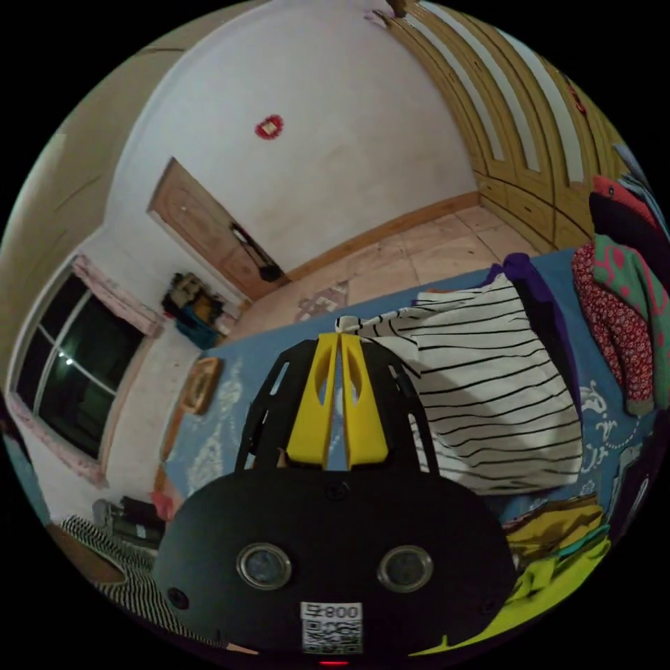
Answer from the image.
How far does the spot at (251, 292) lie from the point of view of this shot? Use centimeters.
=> 363.5
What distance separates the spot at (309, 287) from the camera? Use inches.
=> 108.3
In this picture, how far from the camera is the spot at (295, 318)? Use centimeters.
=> 242.1
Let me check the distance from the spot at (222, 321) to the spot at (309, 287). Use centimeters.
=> 216.7
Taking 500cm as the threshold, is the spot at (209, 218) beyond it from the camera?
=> No.
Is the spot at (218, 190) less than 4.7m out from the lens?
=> Yes.
